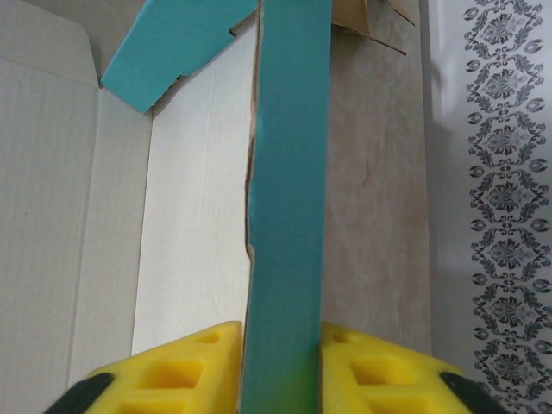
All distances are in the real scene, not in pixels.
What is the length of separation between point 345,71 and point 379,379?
0.278 meters

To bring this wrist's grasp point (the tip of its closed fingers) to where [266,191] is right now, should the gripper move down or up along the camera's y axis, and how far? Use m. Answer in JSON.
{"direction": "up", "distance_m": 0.039}

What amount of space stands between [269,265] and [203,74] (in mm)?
103

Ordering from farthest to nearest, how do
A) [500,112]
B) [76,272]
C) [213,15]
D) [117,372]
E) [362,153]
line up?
[500,112] > [362,153] > [76,272] > [213,15] > [117,372]

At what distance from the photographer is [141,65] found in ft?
0.478

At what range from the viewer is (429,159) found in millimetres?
409

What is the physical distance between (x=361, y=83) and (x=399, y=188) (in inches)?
4.43

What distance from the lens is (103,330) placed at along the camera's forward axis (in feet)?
0.551

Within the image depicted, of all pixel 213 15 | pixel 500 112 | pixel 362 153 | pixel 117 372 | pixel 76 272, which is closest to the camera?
pixel 117 372

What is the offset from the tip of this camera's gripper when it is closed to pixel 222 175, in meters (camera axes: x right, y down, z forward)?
(-0.020, -0.048, 0.031)

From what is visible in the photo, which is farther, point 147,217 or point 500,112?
point 500,112

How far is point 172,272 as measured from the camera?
5.80 inches

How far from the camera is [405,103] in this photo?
0.363m

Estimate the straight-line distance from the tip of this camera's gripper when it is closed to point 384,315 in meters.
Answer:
0.260

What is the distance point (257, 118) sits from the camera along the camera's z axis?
0.072m

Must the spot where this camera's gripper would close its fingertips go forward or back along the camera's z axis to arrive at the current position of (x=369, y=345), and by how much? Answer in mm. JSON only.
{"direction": "back", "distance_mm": 17}

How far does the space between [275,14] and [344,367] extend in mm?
76

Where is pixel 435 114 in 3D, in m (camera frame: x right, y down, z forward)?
(0.192, -0.116, 0.407)

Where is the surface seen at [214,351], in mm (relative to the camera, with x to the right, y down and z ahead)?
(-13, 30, 73)

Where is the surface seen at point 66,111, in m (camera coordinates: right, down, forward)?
(-0.100, -0.047, 0.161)

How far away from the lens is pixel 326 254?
0.899 ft

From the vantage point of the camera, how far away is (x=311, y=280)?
0.251 ft

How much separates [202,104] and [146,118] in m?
0.059

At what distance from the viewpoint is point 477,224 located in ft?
1.226

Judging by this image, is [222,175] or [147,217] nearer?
[222,175]

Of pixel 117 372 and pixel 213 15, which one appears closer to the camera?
pixel 117 372

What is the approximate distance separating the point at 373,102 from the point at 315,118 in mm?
273
